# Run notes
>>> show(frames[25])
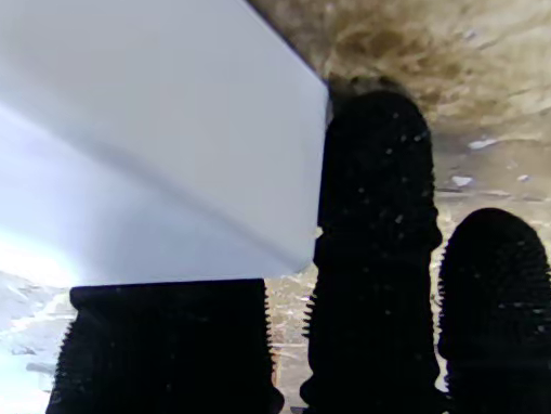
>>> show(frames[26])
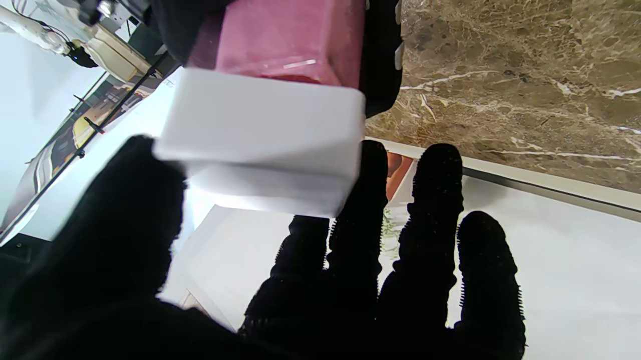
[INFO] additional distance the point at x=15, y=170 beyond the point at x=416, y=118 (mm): 1846
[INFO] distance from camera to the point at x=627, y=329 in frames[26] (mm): 380
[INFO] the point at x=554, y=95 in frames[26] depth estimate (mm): 320
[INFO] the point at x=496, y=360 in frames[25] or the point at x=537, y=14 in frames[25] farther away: point at x=496, y=360 in frames[25]
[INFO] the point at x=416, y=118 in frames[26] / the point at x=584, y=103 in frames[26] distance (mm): 243
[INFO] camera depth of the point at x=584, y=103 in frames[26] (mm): 309
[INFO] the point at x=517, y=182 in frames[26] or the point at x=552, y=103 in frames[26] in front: point at x=552, y=103 in frames[26]
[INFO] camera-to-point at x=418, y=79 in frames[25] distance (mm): 94
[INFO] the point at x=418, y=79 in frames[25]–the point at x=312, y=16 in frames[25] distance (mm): 21
